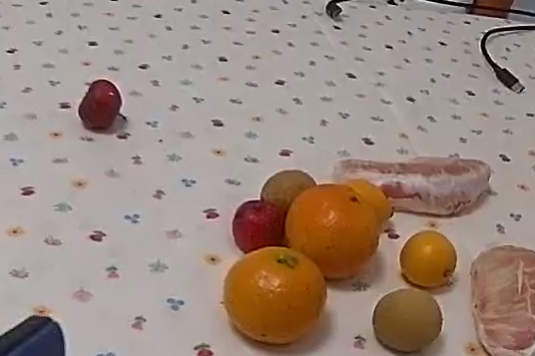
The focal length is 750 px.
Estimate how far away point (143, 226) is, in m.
0.330
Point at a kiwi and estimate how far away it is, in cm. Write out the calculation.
Pixel: (406, 319)
Edges: (372, 321), (442, 321)
Span in pixels = 442 - 372 = 70 px
Actual span ≈ 2.8 cm
Depth = focal length · actual span / span in pixels = 750 · 2.8 / 70 = 30.0 cm
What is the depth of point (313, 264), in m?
0.287
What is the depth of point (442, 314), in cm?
29.3
